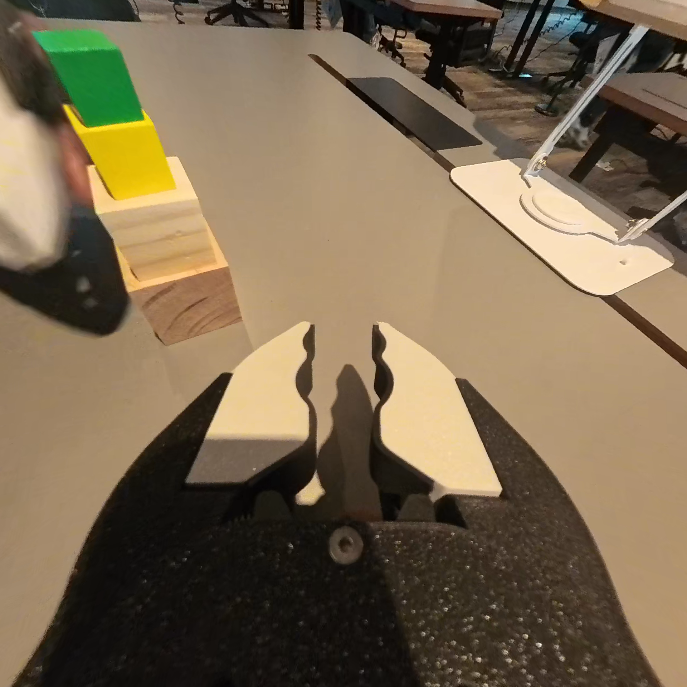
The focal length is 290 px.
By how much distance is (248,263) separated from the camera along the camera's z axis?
0.234m

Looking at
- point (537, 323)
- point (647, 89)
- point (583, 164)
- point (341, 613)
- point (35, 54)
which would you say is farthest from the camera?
point (583, 164)

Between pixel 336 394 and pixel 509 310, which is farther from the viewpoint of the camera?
pixel 509 310

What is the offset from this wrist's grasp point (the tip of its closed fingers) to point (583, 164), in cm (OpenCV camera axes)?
(123.7, -91.2, 134.2)

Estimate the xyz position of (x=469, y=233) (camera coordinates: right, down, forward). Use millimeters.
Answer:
(130, -113, 297)

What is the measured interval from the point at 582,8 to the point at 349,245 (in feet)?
15.973

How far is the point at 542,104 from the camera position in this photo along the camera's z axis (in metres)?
3.107

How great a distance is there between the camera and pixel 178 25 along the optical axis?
0.536 metres

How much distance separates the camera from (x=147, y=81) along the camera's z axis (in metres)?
0.391

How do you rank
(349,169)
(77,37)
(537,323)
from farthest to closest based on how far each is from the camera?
(349,169) → (537,323) → (77,37)

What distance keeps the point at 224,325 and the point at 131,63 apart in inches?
19.76

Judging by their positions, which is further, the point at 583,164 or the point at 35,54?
the point at 583,164

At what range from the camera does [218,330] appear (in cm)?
19.7

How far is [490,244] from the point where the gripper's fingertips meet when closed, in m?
0.228

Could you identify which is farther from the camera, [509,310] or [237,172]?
[237,172]

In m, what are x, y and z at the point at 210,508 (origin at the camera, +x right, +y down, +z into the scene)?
(-0.026, 0.033, 0.057)

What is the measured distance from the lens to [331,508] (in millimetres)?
149

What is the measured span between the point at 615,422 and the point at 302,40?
2.707 ft

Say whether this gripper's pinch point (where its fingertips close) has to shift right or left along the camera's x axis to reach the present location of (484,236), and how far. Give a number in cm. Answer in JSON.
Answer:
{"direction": "right", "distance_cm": 14.7}

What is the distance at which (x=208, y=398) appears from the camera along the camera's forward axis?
0.270 feet

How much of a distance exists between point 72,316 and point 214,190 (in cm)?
16.8

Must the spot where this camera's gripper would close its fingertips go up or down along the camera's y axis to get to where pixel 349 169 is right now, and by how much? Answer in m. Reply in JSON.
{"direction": "up", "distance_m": 0.193}

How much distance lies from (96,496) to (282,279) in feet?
0.555

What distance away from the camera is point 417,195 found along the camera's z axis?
324mm

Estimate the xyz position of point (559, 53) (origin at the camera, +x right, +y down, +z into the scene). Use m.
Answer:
(3.298, -4.417, 4.395)

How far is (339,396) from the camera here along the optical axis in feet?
0.598

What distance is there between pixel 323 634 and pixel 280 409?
0.047m
